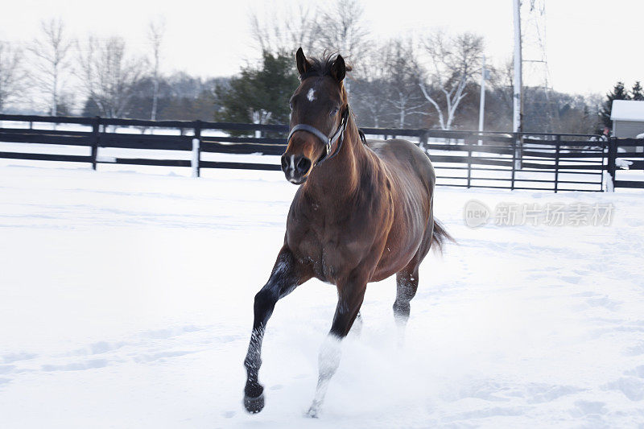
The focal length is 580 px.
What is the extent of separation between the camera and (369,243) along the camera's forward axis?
126 inches

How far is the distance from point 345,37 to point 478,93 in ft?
56.1

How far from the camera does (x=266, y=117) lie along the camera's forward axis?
22.0 meters

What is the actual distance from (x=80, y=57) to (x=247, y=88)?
106 ft

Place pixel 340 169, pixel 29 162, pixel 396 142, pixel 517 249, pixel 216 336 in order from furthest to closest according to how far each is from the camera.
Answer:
pixel 29 162, pixel 517 249, pixel 396 142, pixel 216 336, pixel 340 169

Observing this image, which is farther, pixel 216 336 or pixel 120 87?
pixel 120 87

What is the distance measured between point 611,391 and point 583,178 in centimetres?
1993

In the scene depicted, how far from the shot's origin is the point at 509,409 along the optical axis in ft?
10.2

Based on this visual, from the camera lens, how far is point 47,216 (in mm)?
8312

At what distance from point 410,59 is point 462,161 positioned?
2950 centimetres

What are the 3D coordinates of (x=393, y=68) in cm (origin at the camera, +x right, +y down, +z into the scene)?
(526, -1081, 4309)

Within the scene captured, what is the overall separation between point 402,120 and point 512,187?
2618 cm

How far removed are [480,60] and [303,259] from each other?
44281 mm

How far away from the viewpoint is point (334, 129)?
2.90 m

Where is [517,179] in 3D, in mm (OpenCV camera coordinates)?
(5308, -941, 15883)

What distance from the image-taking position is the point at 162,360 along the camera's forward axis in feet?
11.8

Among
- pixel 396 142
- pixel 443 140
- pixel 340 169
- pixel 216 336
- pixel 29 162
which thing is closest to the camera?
pixel 340 169

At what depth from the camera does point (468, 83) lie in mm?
45188

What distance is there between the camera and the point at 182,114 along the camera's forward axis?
48062mm

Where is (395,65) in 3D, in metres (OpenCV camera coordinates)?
(5.35, -10.82, 42.44)

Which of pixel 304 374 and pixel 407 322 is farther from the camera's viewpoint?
pixel 407 322

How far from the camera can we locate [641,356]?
3.87 metres

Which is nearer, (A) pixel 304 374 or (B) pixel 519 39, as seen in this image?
(A) pixel 304 374
